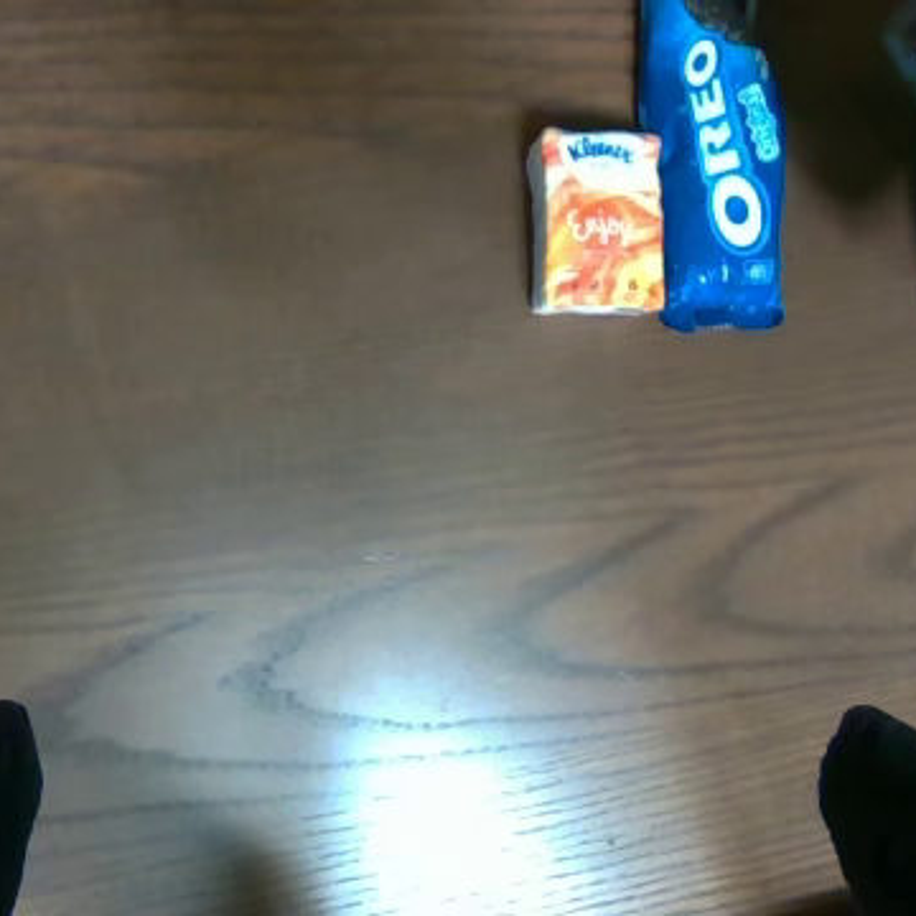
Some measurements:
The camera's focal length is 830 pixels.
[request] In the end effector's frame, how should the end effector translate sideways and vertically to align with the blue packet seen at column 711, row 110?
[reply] To center the blue packet seen at column 711, row 110 on the tool axis, the gripper moves 118 mm right and 52 mm up.
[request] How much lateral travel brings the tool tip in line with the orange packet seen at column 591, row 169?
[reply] The side-to-side move that centers the gripper on the orange packet seen at column 591, row 169 is 68 mm right.
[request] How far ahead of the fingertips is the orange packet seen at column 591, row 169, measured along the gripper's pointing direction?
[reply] Along the gripper's pointing direction, the orange packet seen at column 591, row 169 lies ahead of the fingertips by 284 mm.
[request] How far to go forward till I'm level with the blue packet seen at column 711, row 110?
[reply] In the gripper's forward direction, the gap from the tips to the blue packet seen at column 711, row 110 measures 298 mm.
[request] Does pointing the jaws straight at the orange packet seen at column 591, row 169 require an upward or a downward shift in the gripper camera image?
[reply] Seen from the hand camera, aiming at the orange packet seen at column 591, row 169 calls for a shift up.
